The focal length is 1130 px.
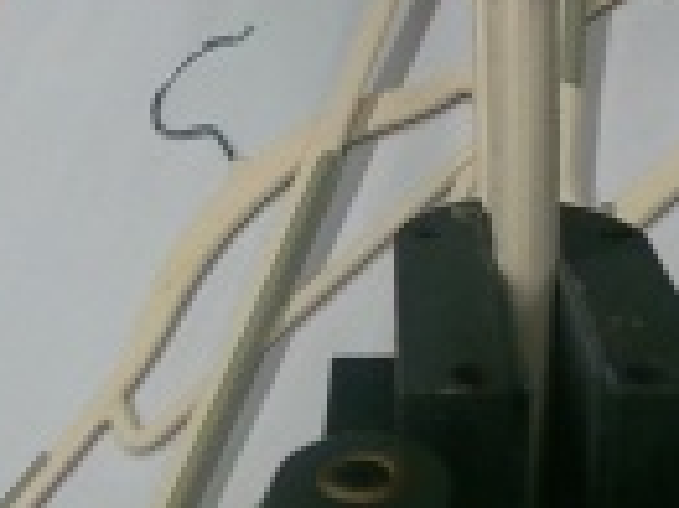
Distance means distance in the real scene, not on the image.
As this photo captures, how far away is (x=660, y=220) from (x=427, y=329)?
0.696 feet

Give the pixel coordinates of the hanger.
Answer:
(515, 33)

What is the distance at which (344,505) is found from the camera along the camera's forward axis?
7.0 cm

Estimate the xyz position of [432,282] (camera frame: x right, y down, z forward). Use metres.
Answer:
(0.008, 0.002, 0.095)

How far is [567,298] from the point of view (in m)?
0.093

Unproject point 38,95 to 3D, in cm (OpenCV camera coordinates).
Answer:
(-12.9, -6.9, 49.7)

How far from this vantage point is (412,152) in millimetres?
350

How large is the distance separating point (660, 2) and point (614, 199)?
7.2 centimetres

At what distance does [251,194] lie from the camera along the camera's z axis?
377 millimetres

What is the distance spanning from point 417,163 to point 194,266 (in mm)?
82

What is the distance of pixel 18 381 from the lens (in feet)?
1.292

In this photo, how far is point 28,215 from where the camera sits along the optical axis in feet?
1.467

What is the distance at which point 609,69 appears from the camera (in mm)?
323

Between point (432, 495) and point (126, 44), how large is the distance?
17.06 inches

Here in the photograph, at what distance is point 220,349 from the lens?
342 millimetres
